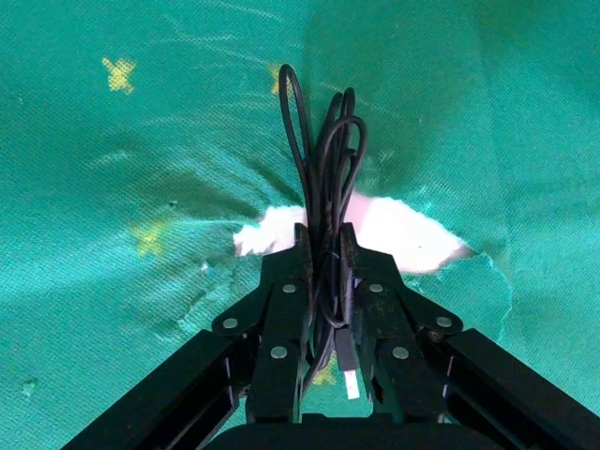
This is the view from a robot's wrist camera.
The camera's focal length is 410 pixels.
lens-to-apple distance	Not in frame
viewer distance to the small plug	168 mm
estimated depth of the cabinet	Not in the image
